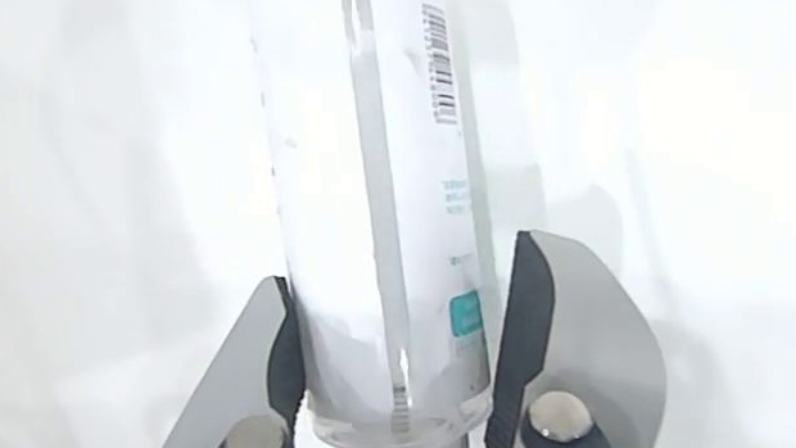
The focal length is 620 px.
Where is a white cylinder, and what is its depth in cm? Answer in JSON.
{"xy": [349, 31], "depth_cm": 9.5}
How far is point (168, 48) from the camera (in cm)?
16.5
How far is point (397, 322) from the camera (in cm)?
10.7
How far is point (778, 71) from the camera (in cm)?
12.2
